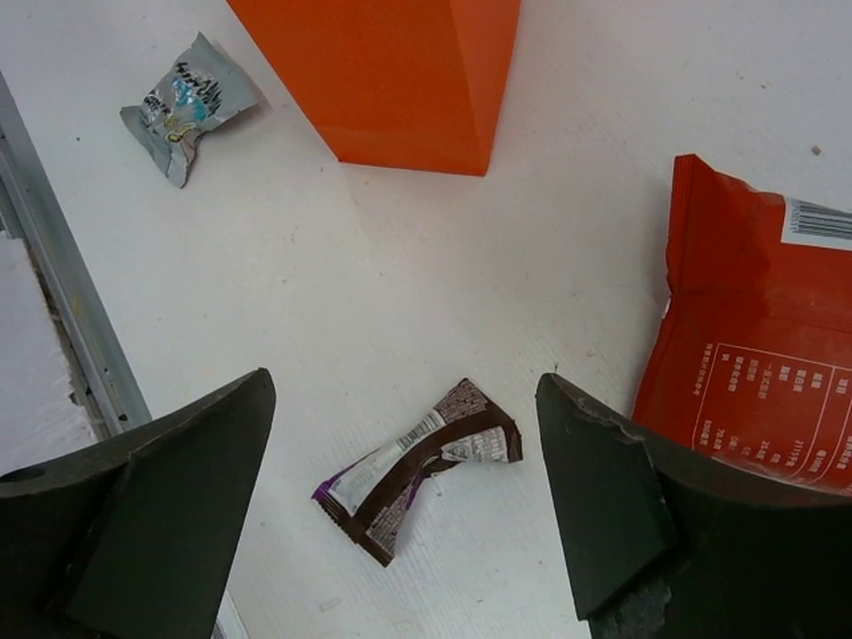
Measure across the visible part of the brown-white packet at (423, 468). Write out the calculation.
True size ~ 12.0 cm
Endpoints: (344, 531), (500, 408)
Size in the image = sqrt((500 - 344)**2 + (531 - 408)**2) = 199 px
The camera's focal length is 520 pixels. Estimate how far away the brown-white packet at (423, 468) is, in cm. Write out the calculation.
Distance from the camera = focal length * true size / size in the image = 520 * 12.0 / 199 = 31.4 cm
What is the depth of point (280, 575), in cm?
33.7
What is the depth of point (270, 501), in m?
0.348
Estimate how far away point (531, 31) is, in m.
0.386
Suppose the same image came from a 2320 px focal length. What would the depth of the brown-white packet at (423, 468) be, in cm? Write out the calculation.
Distance from the camera = focal length * true size / size in the image = 2320 * 12.0 / 199 = 139.9 cm
